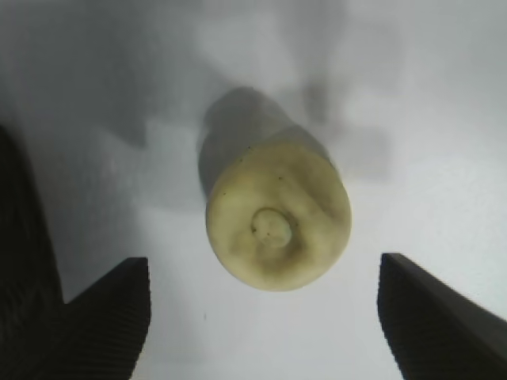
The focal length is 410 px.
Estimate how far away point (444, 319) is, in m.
0.086
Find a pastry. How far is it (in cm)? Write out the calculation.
Position in the image: (279, 219)
Edges: (226, 269), (332, 164)
Span in the image = sqrt((332 - 226)**2 + (269 - 164)**2) = 149 px
Actual span ~ 6.1 cm
Depth = focal length * actual span / span in the image = 410 * 6.1 / 149 = 16.8 cm
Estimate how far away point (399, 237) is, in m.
0.184
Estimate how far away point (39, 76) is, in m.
0.178
